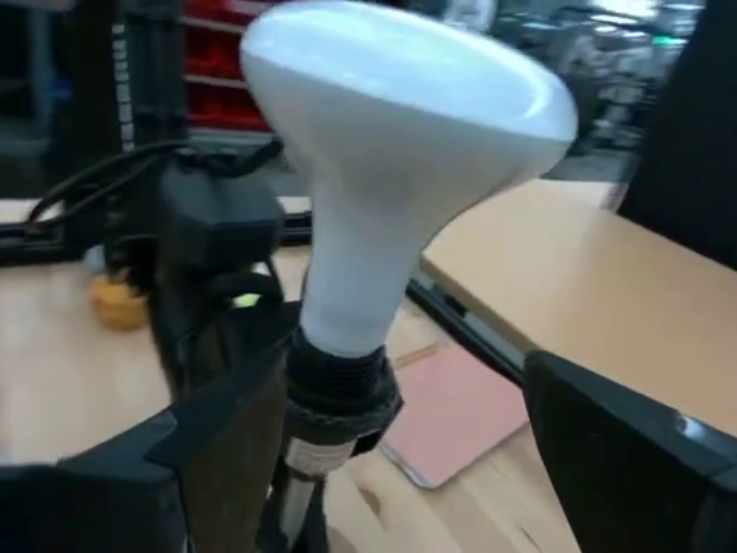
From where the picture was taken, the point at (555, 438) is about 0.092 m away.
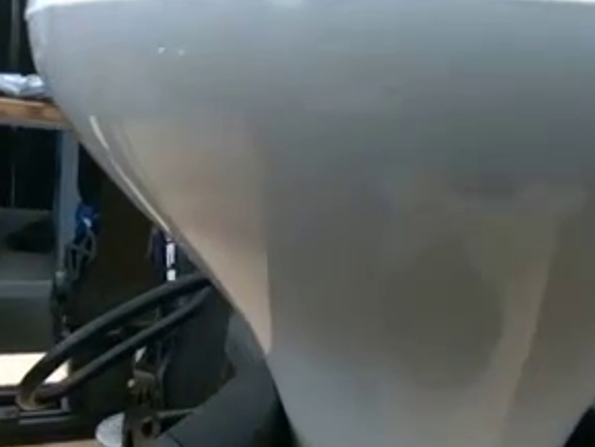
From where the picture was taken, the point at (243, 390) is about 0.086 m away.
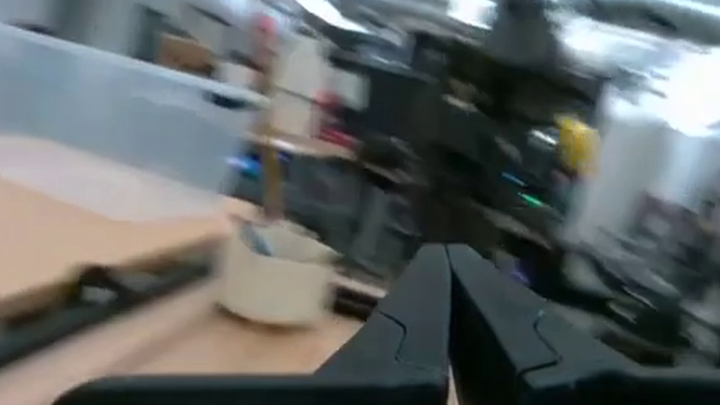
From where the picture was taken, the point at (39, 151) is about 0.918 m away.
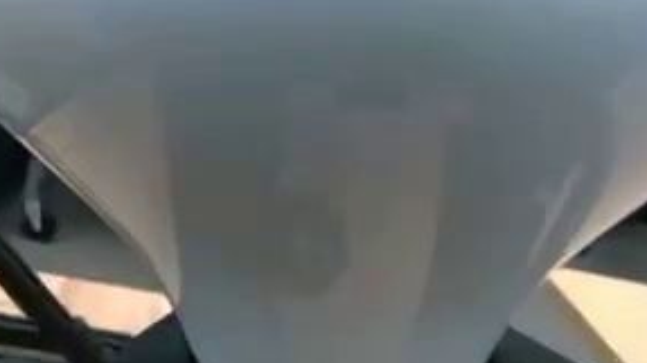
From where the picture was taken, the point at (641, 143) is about 0.065 m away.
